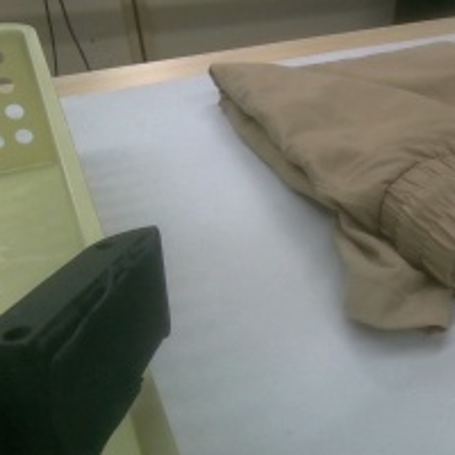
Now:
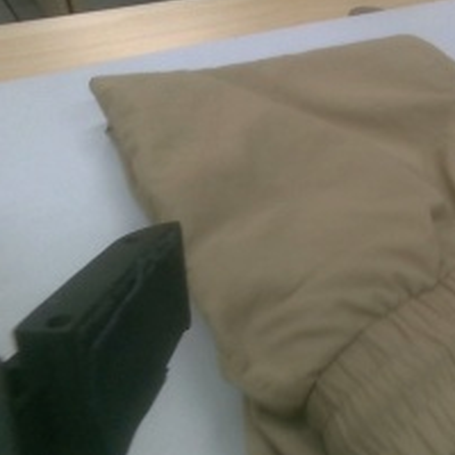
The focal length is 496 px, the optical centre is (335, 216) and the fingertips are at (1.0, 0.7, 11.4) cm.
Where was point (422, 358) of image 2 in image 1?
out of view
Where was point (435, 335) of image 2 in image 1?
out of view
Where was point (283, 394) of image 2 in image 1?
[364, 198]
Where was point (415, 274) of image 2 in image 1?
out of view
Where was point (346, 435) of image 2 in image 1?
[411, 213]
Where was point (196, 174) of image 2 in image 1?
[290, 103]
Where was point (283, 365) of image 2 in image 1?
[362, 181]
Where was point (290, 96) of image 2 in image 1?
[353, 76]
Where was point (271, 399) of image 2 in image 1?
[356, 202]
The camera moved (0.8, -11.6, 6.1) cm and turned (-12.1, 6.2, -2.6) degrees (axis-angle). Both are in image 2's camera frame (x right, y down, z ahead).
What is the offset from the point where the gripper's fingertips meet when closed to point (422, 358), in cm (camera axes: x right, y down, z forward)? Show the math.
Match in image 1: out of view, so can't triangulate
Depth by eye ≈ 17.3 cm
Right of the camera = (x − centre x) × depth / focal length = (422 − 335) × 17.3 / 496 = 3.0 cm
Down from the camera = (y − centre y) × depth / focal length = (358 − 216) × 17.3 / 496 = 5.0 cm
Offset = (right, down, depth) − fingertips = (3.0, 5.0, 17.3) − (1.0, 0.7, 11.4) = (2.0, 4.3, 5.9) cm
Between the fingers? no
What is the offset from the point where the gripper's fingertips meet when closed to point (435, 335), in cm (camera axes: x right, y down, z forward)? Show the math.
Match in image 1: out of view, so can't triangulate
Depth by eye ≈ 18.1 cm
Right of the camera = (x − centre x) × depth / focal length = (435 − 335) × 18.1 / 496 = 3.6 cm
Down from the camera = (y − centre y) × depth / focal length = (335 − 216) × 18.1 / 496 = 4.3 cm
Offset = (right, down, depth) − fingertips = (3.6, 4.3, 18.1) − (1.0, 0.7, 11.4) = (2.6, 3.6, 6.7) cm
Between the fingers? no
